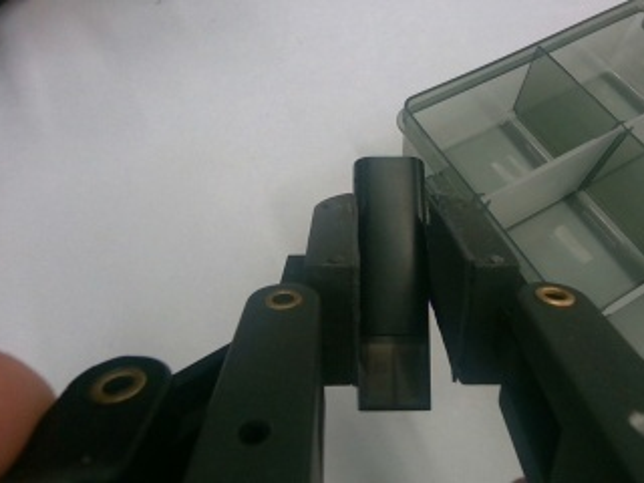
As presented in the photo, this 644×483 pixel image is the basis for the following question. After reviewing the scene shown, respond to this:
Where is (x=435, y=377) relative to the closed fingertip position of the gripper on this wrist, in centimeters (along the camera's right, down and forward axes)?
(2.2, 4.0, 4.3)

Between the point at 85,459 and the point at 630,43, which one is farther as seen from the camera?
the point at 630,43

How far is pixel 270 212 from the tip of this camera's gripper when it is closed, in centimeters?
9.2

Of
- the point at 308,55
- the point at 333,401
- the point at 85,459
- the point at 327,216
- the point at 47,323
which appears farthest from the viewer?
the point at 308,55

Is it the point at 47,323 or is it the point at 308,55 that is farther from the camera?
the point at 308,55

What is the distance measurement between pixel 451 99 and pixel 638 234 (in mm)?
91

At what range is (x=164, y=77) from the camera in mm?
234

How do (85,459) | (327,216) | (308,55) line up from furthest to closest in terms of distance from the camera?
(308,55) > (327,216) > (85,459)

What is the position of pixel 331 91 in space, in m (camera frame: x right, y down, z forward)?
(0.005, -0.075, 0.218)

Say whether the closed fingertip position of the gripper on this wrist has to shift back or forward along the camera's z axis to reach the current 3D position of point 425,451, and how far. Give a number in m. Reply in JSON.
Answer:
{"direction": "forward", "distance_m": 0.033}

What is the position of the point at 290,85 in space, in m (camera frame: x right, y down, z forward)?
(-0.015, -0.079, 0.222)

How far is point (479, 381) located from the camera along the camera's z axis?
8.2cm

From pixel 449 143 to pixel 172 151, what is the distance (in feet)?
0.421

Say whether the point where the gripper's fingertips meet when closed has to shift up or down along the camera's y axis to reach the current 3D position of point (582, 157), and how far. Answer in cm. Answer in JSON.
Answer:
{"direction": "up", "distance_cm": 3.9}

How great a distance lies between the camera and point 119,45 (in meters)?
0.248

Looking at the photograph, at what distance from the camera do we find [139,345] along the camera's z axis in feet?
0.561

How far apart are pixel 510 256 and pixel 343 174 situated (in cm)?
12.7

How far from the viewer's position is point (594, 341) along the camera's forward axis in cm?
6.0

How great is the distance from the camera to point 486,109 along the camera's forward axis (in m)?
0.184

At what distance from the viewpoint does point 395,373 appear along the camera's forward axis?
0.090 meters

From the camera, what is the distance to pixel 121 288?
182 mm

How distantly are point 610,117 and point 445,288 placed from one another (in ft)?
0.373

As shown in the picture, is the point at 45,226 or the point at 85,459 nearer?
the point at 85,459

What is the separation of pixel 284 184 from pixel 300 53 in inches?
3.23

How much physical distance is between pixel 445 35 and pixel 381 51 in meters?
0.036

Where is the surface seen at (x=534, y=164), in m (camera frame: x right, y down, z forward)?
(0.094, -0.034, 0.186)

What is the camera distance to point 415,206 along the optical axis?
103 millimetres
